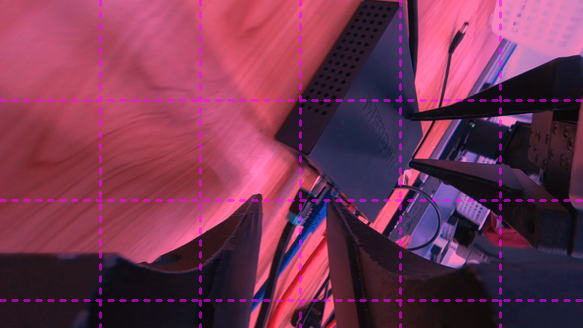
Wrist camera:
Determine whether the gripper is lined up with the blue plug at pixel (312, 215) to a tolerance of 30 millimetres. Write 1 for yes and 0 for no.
0
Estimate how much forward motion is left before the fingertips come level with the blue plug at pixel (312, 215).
approx. 26 millimetres
